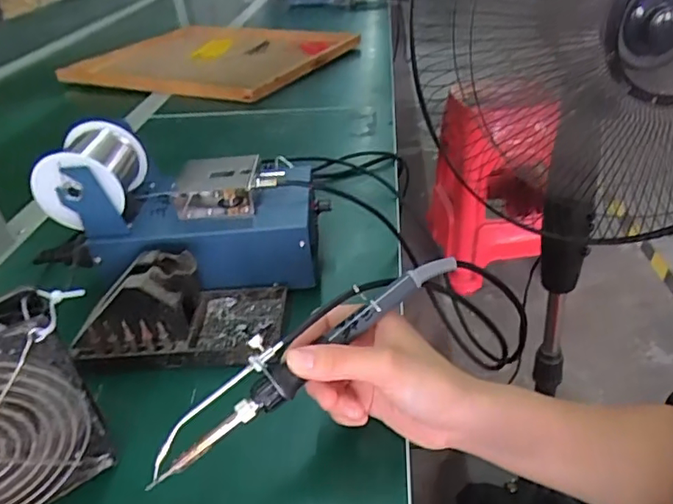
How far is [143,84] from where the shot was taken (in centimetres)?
100.9

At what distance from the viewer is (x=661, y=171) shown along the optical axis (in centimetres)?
58.3

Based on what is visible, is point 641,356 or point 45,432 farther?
point 641,356

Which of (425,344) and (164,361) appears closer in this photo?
(425,344)

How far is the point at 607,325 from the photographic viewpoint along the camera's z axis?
1553 mm

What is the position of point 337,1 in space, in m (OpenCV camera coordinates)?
(0.004, -0.784, 1.709)

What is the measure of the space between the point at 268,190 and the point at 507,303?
1.346m

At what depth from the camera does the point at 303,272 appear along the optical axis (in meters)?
0.467

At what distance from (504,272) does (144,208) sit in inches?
53.80

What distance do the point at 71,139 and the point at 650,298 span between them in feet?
5.124

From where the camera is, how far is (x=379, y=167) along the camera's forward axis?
67.5 cm

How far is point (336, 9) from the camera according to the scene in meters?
1.814

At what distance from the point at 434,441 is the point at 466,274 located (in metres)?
1.320

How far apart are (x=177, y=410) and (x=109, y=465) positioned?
0.055 meters

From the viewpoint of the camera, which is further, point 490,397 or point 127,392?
point 127,392

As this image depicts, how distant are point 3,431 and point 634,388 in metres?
1.403

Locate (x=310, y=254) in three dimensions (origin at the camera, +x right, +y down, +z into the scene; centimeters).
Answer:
(-2.2, 0.2, 45.8)

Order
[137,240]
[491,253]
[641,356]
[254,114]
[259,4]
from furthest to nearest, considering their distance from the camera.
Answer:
[259,4] > [491,253] > [641,356] > [254,114] > [137,240]

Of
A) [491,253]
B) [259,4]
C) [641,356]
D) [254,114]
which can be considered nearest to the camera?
[254,114]

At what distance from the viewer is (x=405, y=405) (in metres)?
0.309

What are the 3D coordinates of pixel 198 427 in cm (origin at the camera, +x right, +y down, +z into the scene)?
(-7.6, 9.7, 30.7)

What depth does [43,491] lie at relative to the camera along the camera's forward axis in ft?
1.079

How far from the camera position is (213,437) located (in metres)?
0.306
